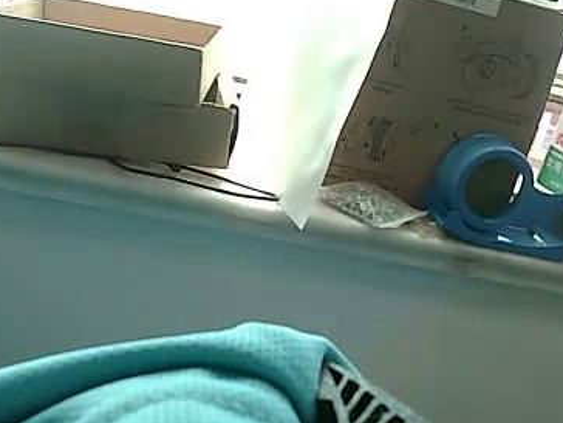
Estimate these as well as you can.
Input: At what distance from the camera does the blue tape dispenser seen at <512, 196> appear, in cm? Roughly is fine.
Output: The camera is 60 cm from the blue tape dispenser seen at <512, 196>.
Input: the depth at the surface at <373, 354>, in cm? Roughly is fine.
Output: The camera is 60 cm from the surface at <373, 354>.
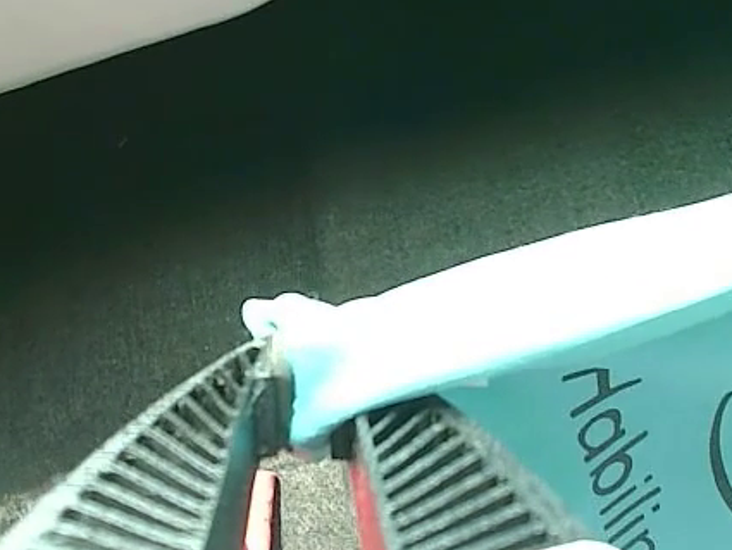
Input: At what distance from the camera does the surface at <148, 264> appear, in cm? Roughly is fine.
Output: The camera is 35 cm from the surface at <148, 264>.
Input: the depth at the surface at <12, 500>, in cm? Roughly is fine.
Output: The camera is 33 cm from the surface at <12, 500>.
